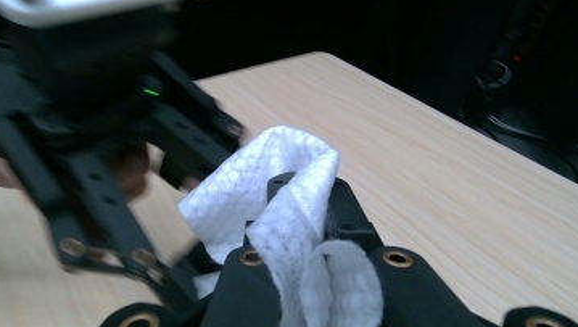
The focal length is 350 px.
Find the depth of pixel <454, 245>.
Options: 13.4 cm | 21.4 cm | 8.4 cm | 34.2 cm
34.2 cm

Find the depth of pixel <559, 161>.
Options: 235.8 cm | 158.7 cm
158.7 cm

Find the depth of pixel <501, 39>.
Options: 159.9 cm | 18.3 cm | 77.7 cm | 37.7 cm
159.9 cm

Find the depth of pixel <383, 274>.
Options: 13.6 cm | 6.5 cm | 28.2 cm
6.5 cm

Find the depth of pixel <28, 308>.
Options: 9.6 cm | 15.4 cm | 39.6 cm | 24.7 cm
24.7 cm

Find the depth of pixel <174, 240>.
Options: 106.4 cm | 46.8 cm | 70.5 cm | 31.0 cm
31.0 cm

